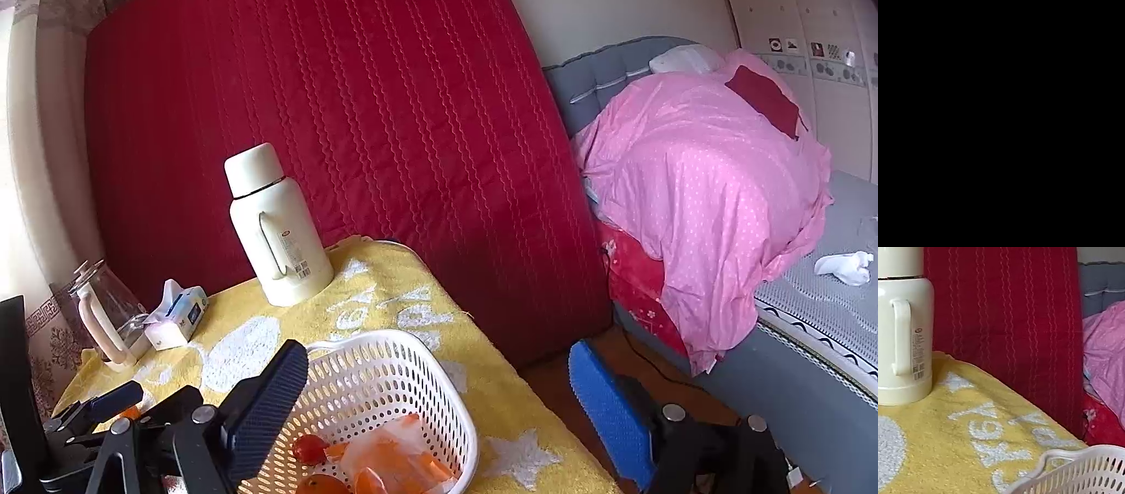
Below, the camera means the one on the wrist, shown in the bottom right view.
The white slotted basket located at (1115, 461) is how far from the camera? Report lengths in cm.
About 24.1 centimeters from the camera.

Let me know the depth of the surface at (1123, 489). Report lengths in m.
0.238 meters from the camera.

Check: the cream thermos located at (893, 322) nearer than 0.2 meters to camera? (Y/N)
N.

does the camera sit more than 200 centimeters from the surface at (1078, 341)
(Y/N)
N.

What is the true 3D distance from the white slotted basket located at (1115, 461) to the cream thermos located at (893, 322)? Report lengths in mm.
Somewhere around 304 millimeters.

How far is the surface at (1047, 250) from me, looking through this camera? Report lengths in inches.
43.9 inches from the camera.

